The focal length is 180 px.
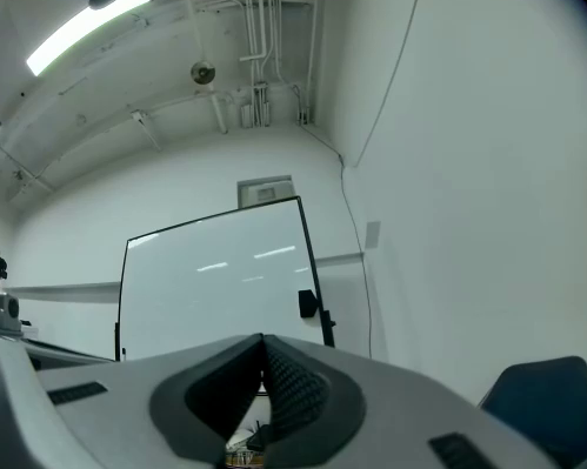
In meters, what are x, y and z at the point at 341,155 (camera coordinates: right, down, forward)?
(0.453, -0.721, 1.573)

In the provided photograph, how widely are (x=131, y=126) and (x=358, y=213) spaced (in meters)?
2.43

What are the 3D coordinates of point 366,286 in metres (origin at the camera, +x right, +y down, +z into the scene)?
(0.510, 0.349, 1.177)

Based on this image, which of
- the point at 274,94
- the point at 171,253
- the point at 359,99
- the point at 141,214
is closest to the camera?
the point at 171,253

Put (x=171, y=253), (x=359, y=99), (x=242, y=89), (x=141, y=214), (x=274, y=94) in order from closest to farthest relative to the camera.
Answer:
1. (x=171, y=253)
2. (x=359, y=99)
3. (x=141, y=214)
4. (x=242, y=89)
5. (x=274, y=94)

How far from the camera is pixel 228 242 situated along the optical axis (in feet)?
2.78

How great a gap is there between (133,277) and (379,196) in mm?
1678

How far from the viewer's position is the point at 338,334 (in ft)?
3.43

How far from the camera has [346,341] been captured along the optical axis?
3.370 ft

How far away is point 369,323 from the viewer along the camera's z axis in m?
1.07

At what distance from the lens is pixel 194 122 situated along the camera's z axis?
1577mm

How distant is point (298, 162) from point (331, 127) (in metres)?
0.55

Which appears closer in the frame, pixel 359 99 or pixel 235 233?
pixel 235 233

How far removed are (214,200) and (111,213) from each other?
1.18 metres

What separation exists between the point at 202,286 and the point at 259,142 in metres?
1.49

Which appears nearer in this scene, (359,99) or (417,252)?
(417,252)

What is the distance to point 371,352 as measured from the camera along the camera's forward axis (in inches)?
39.39

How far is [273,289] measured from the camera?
2.446 ft

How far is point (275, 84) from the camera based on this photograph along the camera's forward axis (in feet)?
4.70

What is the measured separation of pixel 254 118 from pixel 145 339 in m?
2.14

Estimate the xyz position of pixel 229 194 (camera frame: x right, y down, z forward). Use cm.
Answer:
(-51.4, -33.5, 137.9)

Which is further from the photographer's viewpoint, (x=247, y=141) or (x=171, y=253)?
(x=247, y=141)

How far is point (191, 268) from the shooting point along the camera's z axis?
2.640 feet
